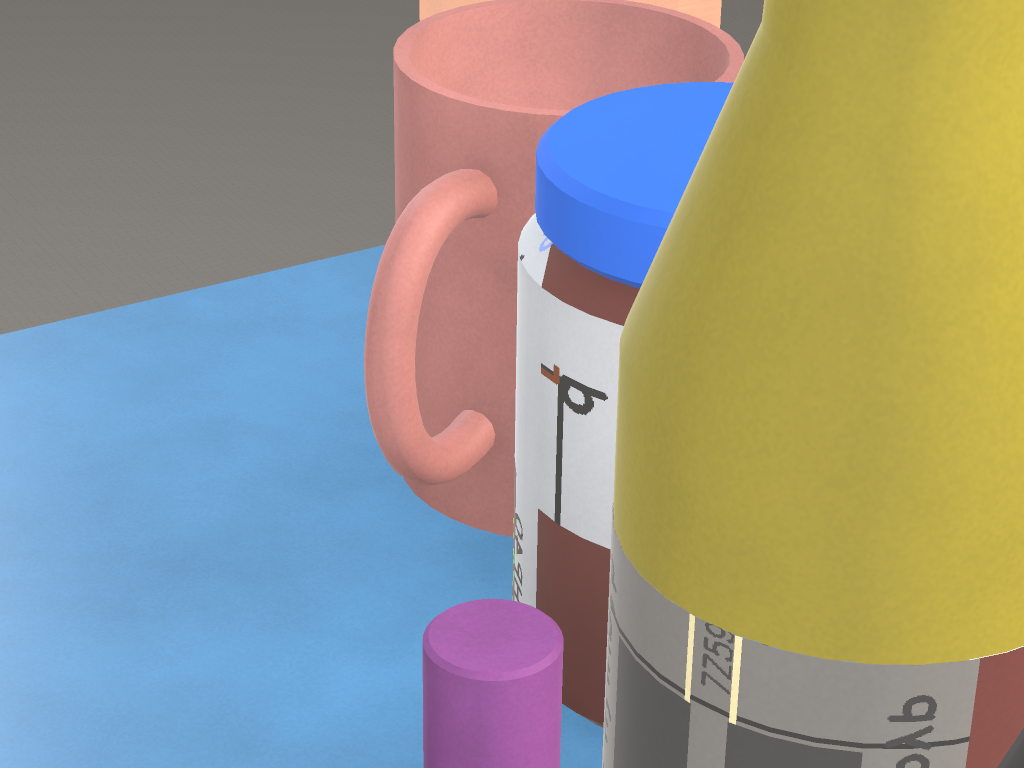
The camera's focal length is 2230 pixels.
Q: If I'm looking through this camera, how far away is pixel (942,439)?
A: 0.233 meters
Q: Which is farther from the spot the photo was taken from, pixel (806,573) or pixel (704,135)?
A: Pixel (704,135)
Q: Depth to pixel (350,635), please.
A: 0.449 meters
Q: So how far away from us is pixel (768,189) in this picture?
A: 0.236 meters
